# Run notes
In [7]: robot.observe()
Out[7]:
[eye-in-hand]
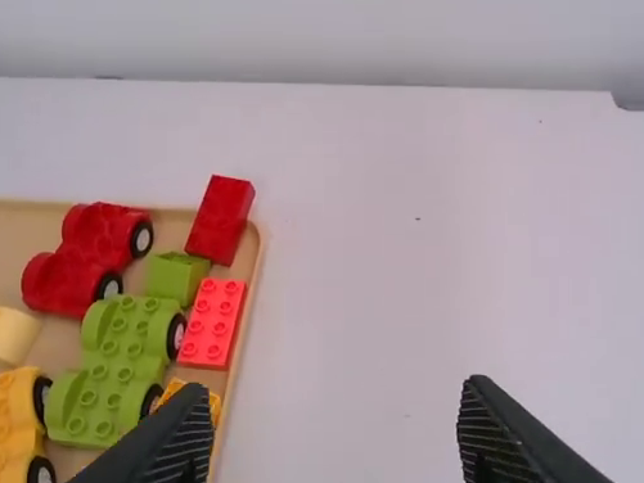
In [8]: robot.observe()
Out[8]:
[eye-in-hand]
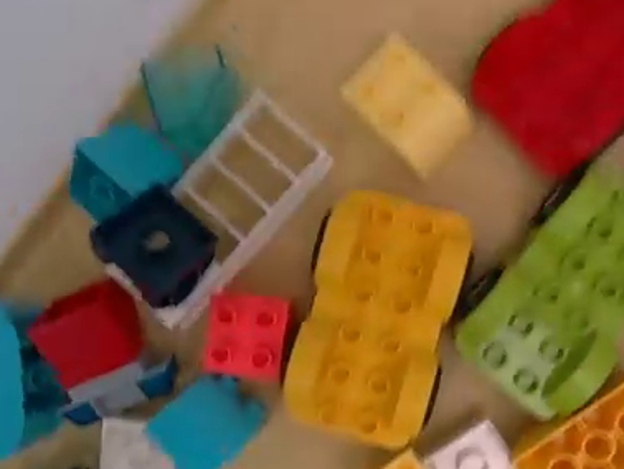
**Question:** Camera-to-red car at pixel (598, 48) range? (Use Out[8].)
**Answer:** 248 mm

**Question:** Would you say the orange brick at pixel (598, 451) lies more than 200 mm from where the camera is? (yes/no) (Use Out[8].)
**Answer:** yes

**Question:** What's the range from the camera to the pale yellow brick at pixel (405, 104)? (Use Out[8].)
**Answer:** 264 mm

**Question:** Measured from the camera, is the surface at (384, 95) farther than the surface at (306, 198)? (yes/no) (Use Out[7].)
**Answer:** yes

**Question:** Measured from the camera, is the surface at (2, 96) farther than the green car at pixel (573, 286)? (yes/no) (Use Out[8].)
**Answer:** yes

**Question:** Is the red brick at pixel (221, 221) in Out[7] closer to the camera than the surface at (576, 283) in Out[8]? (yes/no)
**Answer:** no

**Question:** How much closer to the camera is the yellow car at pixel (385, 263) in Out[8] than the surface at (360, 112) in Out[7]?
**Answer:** 227 mm

